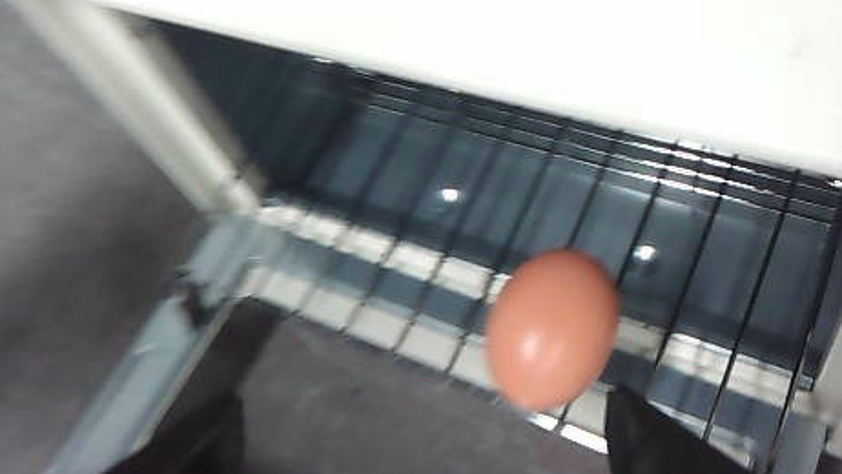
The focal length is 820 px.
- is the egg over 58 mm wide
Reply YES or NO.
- NO
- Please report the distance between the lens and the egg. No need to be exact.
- Around 282 mm
